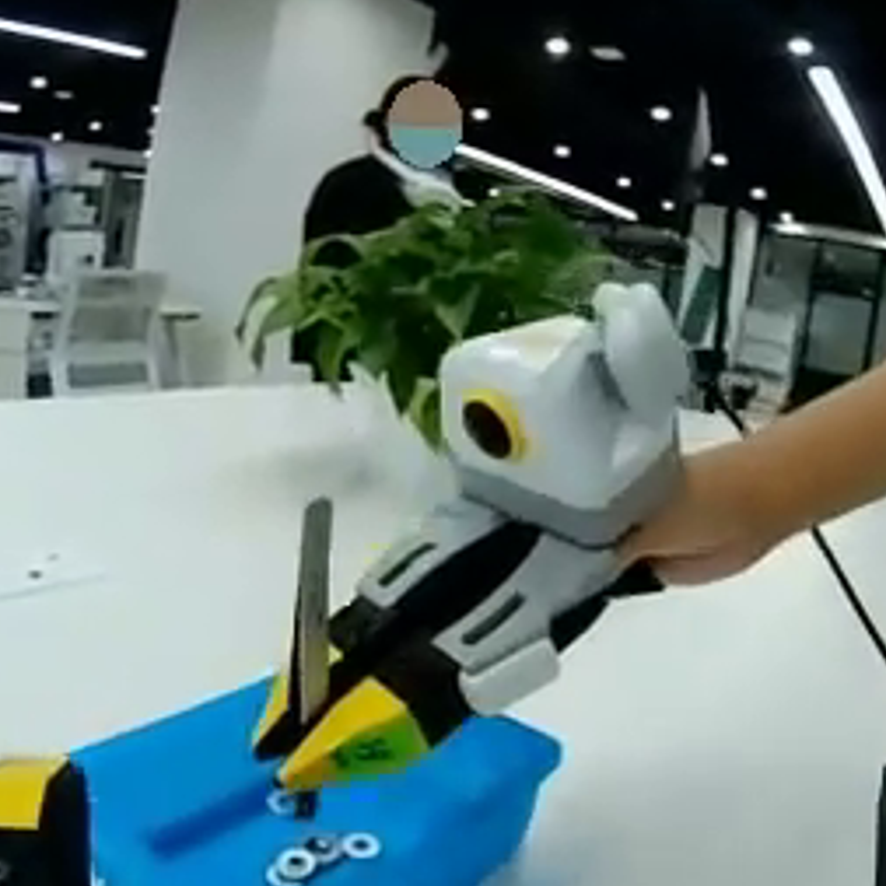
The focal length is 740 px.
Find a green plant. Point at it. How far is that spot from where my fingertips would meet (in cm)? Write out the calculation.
Where the fingertips would meet: pixel (498, 786), depth ≈ 11.6 cm
Green plant: pixel (379, 299), depth ≈ 71.7 cm
Forward = object depth - fingertip depth = 71.7 - 11.6 = 60.1 cm
Right of the fingertips ≈ -10.0 cm
Down from the fingertips ≈ -19.7 cm
Distance = sqrt(forward^2 + right^2 + down^2) = sqrt(60.1^2 + (-10.0)^2 + (-19.7)^2) = 64.0 cm
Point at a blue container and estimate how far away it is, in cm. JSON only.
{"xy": [187, 838], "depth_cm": 25.0}
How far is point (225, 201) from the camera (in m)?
3.176
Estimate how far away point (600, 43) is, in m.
4.044
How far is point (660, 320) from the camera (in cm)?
23.3
